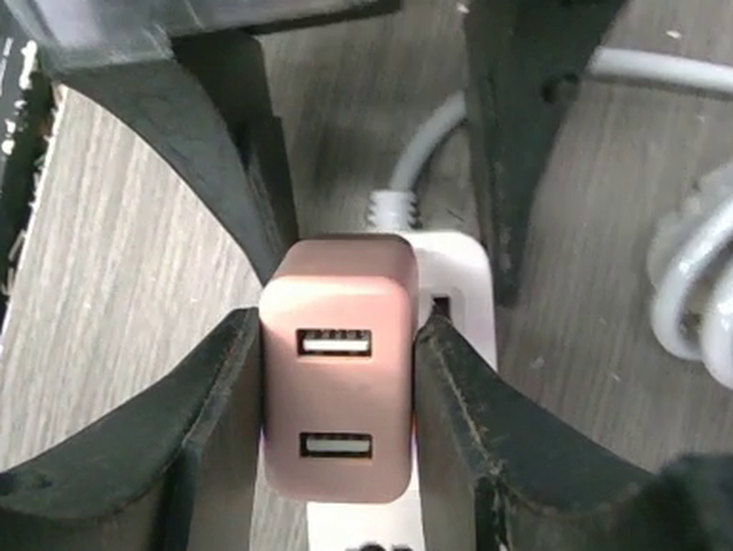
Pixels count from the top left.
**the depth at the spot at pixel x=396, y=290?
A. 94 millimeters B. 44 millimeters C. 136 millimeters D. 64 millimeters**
C.

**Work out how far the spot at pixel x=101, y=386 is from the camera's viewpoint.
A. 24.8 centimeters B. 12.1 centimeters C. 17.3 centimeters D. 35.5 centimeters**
A.

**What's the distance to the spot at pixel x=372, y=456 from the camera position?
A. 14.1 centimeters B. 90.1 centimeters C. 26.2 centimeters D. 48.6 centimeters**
A.

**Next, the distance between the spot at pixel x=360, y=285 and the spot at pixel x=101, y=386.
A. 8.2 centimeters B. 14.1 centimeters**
B.

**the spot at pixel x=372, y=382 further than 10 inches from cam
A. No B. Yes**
A.

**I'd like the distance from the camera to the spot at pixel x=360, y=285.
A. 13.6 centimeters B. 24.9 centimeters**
A.

